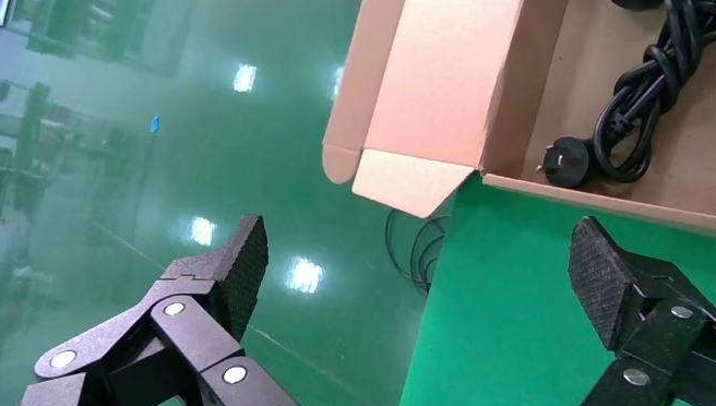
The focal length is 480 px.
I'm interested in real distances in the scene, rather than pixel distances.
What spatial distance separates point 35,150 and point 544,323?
11.819 feet

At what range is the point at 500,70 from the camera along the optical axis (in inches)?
13.20

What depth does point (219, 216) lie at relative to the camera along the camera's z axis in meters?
1.754

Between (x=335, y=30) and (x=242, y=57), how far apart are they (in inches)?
17.94

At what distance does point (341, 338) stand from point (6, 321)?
2564 mm

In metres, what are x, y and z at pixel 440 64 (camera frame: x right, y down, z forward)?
(0.069, -0.115, 0.393)

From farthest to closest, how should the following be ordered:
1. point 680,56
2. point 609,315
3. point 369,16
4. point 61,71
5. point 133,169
1. point 61,71
2. point 133,169
3. point 369,16
4. point 680,56
5. point 609,315

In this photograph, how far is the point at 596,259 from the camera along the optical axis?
13.6 cm

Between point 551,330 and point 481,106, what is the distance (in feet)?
0.555

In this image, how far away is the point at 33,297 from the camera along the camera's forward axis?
2723mm

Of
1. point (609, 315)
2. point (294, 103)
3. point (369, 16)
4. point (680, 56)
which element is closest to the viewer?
point (609, 315)

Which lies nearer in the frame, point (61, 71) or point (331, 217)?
point (331, 217)

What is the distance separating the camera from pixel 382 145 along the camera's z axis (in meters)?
0.430

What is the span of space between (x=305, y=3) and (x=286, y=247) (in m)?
0.833

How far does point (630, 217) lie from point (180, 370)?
0.958 ft

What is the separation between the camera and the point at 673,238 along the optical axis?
0.285m

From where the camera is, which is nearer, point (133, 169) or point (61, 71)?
point (133, 169)

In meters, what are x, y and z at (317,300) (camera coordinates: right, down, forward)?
(-0.114, 0.279, 1.365)

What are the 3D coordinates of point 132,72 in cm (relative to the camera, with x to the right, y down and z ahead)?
(-110.8, -64.5, 241.9)

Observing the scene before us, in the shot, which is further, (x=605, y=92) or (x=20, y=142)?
(x=20, y=142)

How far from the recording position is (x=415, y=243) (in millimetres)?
1154

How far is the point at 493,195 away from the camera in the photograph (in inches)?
14.63

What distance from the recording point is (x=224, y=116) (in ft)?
6.011
